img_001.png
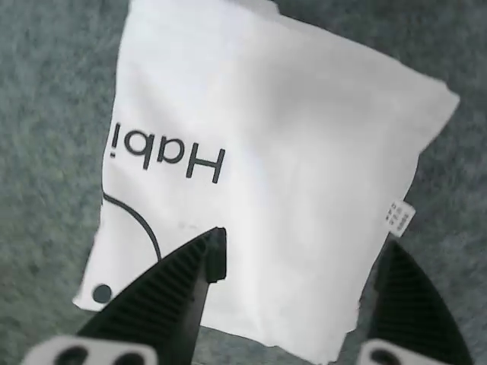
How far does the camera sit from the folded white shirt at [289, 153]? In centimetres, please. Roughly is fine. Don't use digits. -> eighteen centimetres
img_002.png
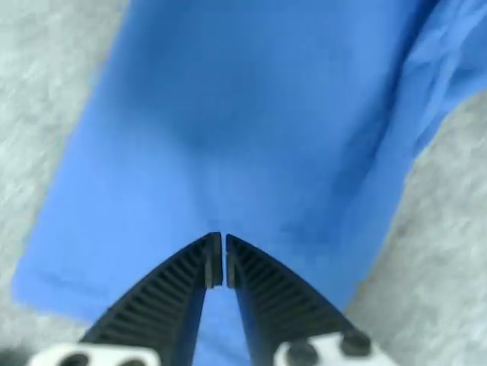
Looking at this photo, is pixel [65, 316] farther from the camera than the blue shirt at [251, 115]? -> yep
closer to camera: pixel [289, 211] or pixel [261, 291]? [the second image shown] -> pixel [261, 291]
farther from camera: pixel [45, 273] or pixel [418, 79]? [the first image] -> pixel [45, 273]
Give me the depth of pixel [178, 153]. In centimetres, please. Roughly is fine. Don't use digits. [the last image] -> sixteen centimetres
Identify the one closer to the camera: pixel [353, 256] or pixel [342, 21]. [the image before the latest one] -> pixel [342, 21]
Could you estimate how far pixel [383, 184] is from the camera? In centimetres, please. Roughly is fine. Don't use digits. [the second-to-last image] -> eighteen centimetres
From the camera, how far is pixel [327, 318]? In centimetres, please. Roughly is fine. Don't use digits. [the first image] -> twenty-one centimetres
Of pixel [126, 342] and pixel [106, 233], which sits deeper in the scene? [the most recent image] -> pixel [106, 233]
